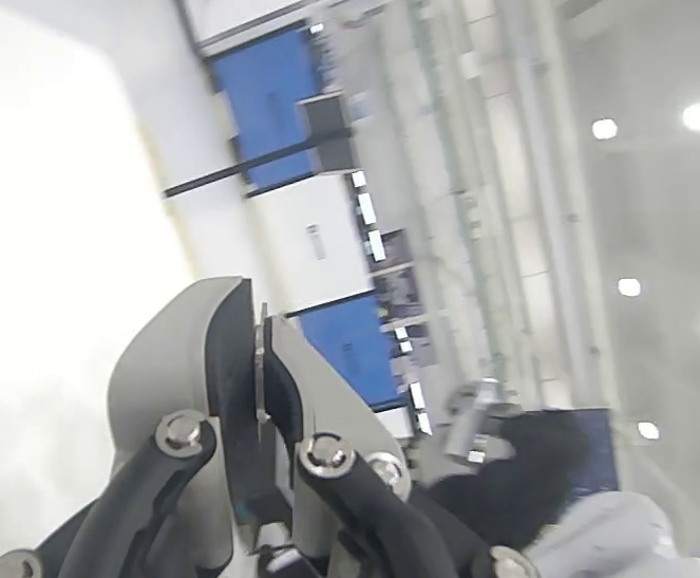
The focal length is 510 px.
Tell me the distance from the viewpoint to the surface at (279, 377). No need to be exact.
about 11 centimetres
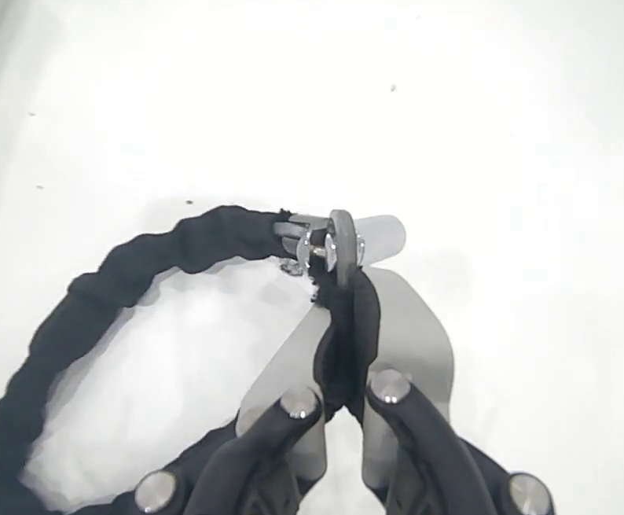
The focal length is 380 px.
Tell me the distance from the viewpoint to the surface at (360, 249). No need to be exact.
about 13 centimetres
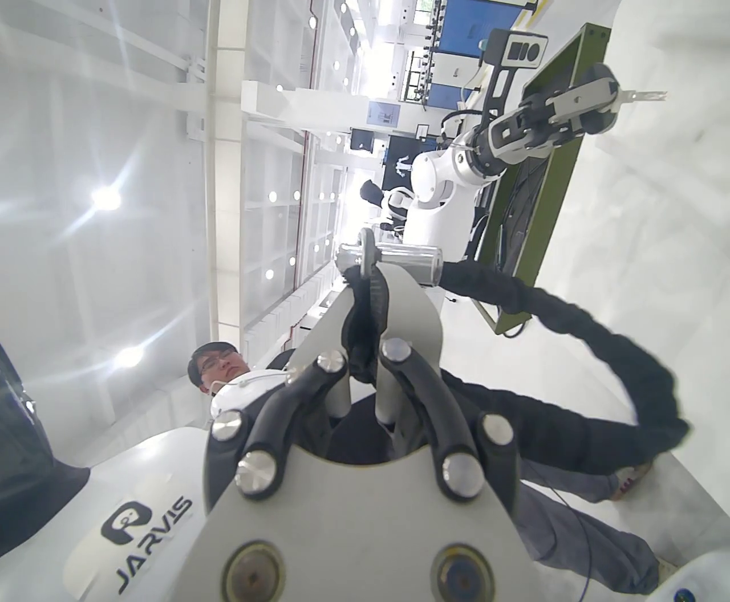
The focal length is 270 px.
Tell me the distance from the viewpoint to the surface at (445, 76). No need to be exact.
about 444 centimetres
